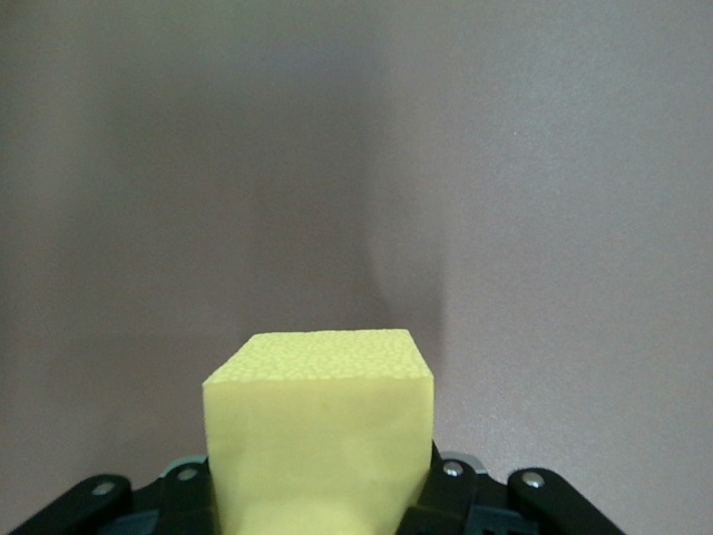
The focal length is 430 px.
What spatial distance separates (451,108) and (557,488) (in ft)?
0.524

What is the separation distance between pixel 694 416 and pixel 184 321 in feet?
0.747

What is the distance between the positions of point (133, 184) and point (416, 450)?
0.184 metres

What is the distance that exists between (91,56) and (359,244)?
16.8 centimetres

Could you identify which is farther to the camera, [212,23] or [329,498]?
[212,23]

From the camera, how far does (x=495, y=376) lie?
18.8 cm

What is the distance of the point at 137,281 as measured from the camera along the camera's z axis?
0.206m

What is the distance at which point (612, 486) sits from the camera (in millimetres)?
180

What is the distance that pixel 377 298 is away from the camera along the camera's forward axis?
195mm

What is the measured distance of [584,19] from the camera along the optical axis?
19.6 cm

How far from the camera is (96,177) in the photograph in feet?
0.696

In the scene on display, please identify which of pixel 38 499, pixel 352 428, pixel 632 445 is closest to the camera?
pixel 352 428

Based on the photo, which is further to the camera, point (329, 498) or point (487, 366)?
point (487, 366)

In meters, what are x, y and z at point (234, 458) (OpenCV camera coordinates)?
(-0.031, 0.047, 0.106)

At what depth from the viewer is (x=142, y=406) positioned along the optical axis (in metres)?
0.202

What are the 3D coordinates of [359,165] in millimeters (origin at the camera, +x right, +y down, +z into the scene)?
(0, -48, 201)

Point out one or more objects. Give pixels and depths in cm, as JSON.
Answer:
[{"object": "yellow block", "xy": [321, 425], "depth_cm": 10.6}]

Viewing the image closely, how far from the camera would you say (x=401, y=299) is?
0.194m
